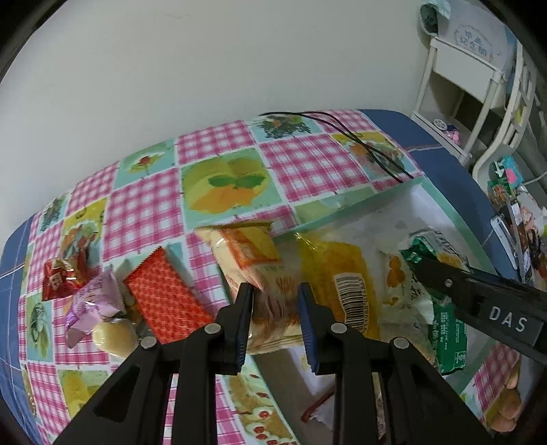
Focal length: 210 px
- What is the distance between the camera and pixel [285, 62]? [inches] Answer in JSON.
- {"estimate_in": 11.1}
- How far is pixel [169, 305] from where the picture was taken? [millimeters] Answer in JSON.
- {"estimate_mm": 170}
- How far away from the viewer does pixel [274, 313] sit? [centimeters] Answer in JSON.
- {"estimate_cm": 11.0}
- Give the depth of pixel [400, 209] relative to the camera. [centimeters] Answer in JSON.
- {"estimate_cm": 23.5}
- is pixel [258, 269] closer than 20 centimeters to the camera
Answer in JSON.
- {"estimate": true}
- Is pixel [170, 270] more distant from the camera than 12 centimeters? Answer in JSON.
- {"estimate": true}
